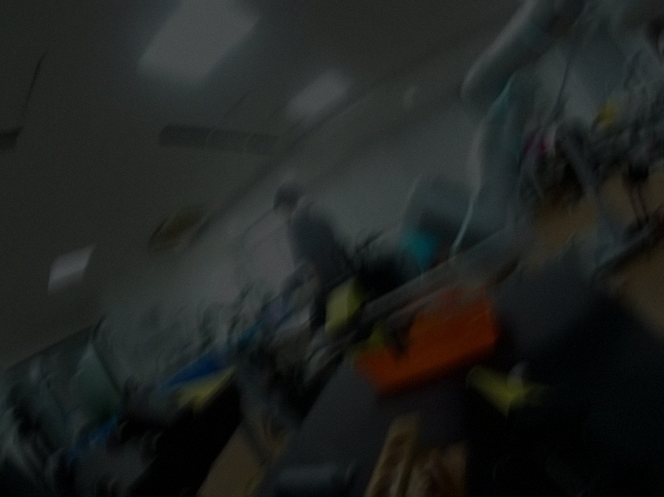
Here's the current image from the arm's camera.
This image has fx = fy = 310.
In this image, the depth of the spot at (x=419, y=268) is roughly 1.5 feet.
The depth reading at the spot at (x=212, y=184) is 12.0 feet.
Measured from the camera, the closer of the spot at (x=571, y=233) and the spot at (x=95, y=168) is the spot at (x=95, y=168).
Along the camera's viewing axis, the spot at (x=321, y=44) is 7.3 feet out.
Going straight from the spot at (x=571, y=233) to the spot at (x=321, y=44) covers 10.0 feet.
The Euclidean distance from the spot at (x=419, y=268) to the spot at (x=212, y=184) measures 12.2 feet.
